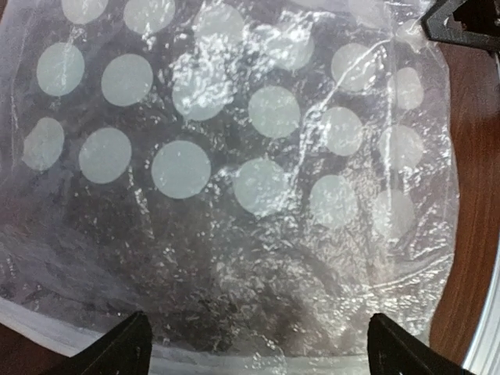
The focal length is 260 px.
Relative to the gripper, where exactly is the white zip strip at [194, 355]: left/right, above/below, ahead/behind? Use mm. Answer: left: 30 millimeters, down: 26 millimeters, forward: 3 millimeters
